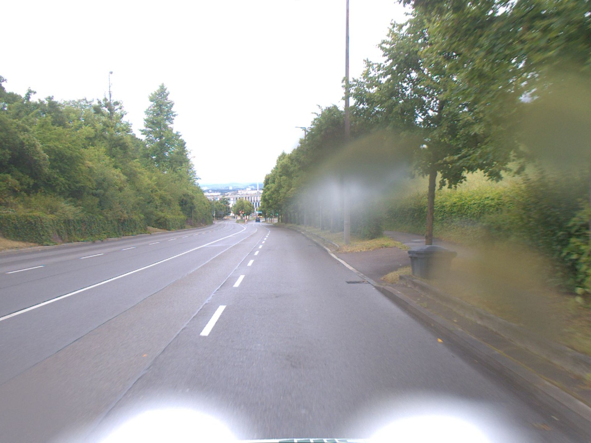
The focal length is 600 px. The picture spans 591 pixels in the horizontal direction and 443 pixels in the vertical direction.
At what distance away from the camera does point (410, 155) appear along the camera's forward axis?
14.8 metres

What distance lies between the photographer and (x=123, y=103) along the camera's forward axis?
55042 millimetres

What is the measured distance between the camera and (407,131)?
13840 millimetres

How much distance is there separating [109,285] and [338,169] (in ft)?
61.0

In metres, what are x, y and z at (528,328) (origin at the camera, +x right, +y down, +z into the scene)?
(2.64, 1.15, 6.74)

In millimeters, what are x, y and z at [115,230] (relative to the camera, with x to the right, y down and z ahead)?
(-12321, 557, 40853)

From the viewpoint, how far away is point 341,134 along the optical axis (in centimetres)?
3236

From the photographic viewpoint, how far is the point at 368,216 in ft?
94.6

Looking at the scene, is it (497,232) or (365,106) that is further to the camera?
(365,106)

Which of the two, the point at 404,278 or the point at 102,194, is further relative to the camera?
the point at 102,194

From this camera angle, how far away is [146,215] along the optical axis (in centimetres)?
5350

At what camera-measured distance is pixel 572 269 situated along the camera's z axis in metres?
8.84

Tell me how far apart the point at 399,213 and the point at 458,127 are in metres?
26.7

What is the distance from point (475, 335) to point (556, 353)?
4.68 feet

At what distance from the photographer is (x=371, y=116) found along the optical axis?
1528cm

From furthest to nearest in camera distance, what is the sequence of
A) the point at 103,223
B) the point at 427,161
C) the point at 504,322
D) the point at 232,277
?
the point at 103,223, the point at 232,277, the point at 427,161, the point at 504,322

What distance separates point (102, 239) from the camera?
36179mm

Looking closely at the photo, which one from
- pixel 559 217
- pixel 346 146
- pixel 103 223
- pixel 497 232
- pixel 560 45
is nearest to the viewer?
pixel 560 45

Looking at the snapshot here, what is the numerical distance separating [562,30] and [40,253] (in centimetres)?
2360

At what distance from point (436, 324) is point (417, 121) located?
7.31m

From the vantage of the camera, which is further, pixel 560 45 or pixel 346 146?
pixel 346 146

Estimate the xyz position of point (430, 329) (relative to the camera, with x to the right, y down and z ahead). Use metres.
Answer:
(1.91, 1.46, 8.47)

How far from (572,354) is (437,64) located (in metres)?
4.71
